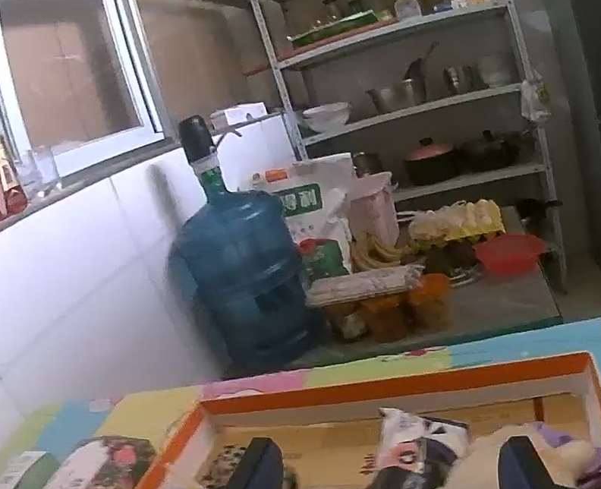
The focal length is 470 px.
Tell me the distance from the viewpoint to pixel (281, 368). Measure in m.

Around 1.07 m.

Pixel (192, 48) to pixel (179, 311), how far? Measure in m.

Roughly 1.15 m in a straight line.

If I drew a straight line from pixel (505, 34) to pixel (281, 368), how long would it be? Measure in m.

It's about 1.76 m.

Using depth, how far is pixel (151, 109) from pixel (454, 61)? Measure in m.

Around 1.38 m.

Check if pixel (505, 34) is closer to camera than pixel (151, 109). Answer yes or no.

no

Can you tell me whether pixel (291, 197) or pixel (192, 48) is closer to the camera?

Looks like pixel (291, 197).

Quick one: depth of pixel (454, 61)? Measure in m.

Its depth is about 1.95 m.

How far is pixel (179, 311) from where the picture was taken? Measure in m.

Maybe 1.05 m.

